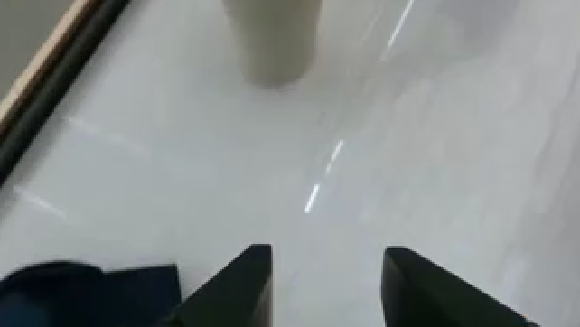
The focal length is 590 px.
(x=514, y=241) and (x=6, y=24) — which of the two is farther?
(x=6, y=24)

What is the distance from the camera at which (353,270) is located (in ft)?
1.315

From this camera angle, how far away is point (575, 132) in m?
0.432

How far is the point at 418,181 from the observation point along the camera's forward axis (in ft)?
1.384

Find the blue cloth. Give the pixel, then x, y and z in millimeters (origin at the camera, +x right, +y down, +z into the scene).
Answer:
[55,311], at (-148, 93, 362)

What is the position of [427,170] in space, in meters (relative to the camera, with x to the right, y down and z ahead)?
(0.099, 0.005, 0.424)

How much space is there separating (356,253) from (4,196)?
26.1 cm

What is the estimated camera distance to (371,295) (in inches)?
15.54

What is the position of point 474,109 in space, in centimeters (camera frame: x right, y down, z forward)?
(13.7, -4.0, 44.0)

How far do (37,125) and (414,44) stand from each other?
0.299 m

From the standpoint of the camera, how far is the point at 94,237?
0.413m

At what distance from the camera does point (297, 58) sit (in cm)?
42.0

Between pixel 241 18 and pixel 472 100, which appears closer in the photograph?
pixel 241 18

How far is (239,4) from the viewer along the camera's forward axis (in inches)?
13.85

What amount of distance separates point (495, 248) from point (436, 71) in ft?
0.462

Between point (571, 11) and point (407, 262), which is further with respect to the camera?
point (571, 11)

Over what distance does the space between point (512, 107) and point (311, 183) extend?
16.1 centimetres

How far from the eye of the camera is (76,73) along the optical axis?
1.513 feet
